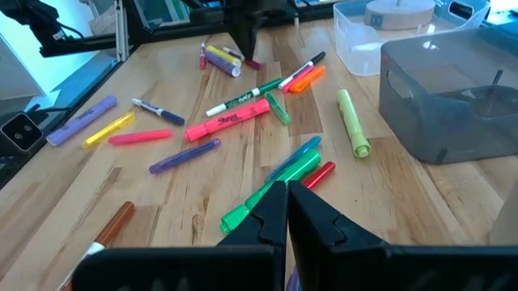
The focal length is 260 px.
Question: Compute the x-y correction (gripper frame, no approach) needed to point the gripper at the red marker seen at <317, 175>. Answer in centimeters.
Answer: The sideways and vertical offset from the gripper's axis to the red marker seen at <317, 175> is 4.3 centimeters to the right and 6.5 centimeters down.

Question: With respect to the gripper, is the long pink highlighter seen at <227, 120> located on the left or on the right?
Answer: It's left for the long pink highlighter seen at <227, 120>.

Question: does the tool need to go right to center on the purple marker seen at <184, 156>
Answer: No.

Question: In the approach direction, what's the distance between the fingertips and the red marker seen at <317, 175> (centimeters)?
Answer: 14.0 centimeters more.

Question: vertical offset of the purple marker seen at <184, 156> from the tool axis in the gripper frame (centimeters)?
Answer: The up/down move of the end effector in its own frame that lines it up with the purple marker seen at <184, 156> is 6.7 centimeters down.

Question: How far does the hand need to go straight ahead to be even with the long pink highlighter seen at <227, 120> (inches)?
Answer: 9.6 inches.

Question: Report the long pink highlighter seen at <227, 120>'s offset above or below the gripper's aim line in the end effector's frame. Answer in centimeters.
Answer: In the tool frame, the vertical correction needed to align with the long pink highlighter seen at <227, 120> is 3.6 centimeters down.

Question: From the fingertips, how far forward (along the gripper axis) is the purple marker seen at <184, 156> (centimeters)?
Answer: It's 19.5 centimeters.

